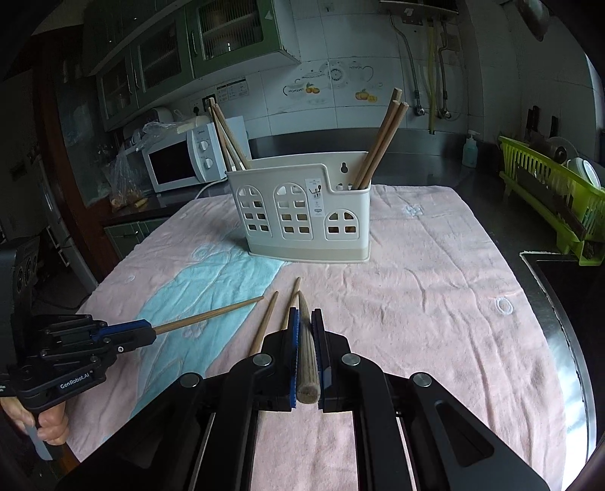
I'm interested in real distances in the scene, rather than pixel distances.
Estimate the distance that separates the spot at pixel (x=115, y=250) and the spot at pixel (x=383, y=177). That's roughly 140.9 centimetres.
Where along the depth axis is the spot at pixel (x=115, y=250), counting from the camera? Roughly 104.3 centimetres from the viewpoint.
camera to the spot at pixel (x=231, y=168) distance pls The camera is 30.5 centimetres from the spot at pixel (x=231, y=168).
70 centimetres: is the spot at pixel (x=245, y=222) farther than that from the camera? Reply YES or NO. NO
